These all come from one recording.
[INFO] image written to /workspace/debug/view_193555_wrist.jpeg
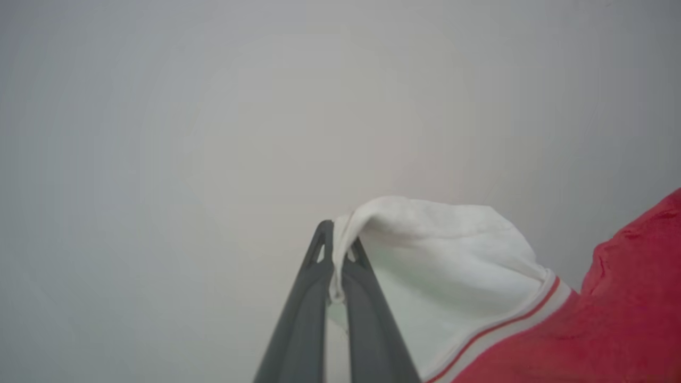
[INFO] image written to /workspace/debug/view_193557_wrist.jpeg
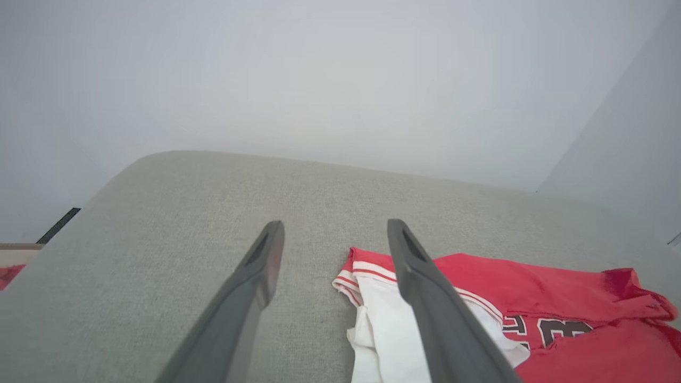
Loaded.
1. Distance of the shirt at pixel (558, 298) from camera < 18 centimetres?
no
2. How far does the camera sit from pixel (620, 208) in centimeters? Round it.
approximately 63 centimetres
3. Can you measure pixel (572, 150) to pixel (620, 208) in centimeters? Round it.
approximately 19 centimetres
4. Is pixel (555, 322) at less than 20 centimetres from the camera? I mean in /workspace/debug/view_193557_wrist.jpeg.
no
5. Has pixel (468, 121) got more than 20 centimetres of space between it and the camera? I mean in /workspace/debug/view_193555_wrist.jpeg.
yes
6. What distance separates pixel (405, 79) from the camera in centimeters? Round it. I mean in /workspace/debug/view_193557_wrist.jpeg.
approximately 56 centimetres
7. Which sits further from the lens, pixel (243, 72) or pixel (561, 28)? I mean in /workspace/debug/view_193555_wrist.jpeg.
pixel (561, 28)
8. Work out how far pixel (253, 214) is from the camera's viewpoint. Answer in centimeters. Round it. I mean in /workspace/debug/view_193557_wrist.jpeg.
approximately 33 centimetres
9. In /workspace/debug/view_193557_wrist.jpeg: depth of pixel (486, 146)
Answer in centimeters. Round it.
approximately 68 centimetres
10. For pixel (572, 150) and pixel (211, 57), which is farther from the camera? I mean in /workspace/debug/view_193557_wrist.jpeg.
pixel (572, 150)
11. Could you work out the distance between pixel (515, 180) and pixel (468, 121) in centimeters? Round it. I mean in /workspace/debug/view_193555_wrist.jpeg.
approximately 12 centimetres
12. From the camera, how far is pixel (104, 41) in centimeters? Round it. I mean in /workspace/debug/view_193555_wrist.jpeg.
approximately 30 centimetres
